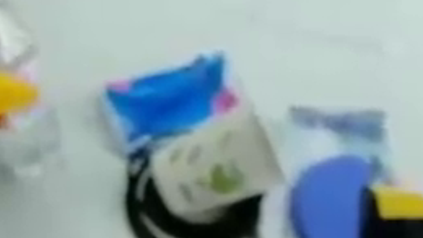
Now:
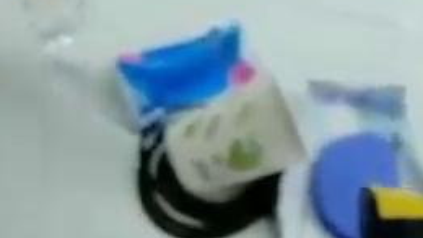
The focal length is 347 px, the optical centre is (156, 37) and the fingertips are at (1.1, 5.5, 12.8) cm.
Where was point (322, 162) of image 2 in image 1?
[302, 185]
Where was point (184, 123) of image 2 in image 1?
[169, 149]
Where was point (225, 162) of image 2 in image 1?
[208, 185]
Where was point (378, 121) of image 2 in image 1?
[358, 144]
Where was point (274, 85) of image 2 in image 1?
[253, 114]
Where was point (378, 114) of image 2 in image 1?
[358, 138]
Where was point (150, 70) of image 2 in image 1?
[138, 98]
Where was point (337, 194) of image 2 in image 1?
[317, 214]
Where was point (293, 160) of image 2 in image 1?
[273, 183]
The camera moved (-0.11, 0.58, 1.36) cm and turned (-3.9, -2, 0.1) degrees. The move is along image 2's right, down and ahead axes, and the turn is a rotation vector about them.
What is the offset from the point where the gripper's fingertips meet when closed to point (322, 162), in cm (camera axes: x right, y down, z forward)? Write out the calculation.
In image 1: (302, 185)
Lens distortion: too large to triangulate
Depth ≈ 22.5 cm
Right of the camera ≈ 12.4 cm
Down from the camera ≈ 9.3 cm
Offset = (right, down, depth) - fingertips = (12.4, 9.3, 22.5) - (1.1, 5.5, 12.8) = (11.3, 3.8, 9.7) cm
Would the fingertips close on that exact spot? no
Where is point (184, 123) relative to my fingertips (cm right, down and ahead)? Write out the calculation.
In image 1: (169, 149)
Lens distortion: small
With the camera's turn undone = (169, 149) rotated by (3.9, 2, -0.1) degrees = (181, 124)
Shift in x = 181 - 184 = -3 px, too small to triangulate
Depth ≈ 22.0 cm
Right of the camera = (x - centre x) × depth / focal length = (184 - 156) × 22.0 / 347 = 1.8 cm
Down from the camera = (y - centre y) × depth / focal length = (123 - 37) × 22.0 / 347 = 5.5 cm
Offset = (right, down, depth) - fingertips = (1.8, 5.5, 22.0) - (1.1, 5.5, 12.8) = (0.7, 0.0, 9.2) cm
Would the fingertips close on that exact spot? no
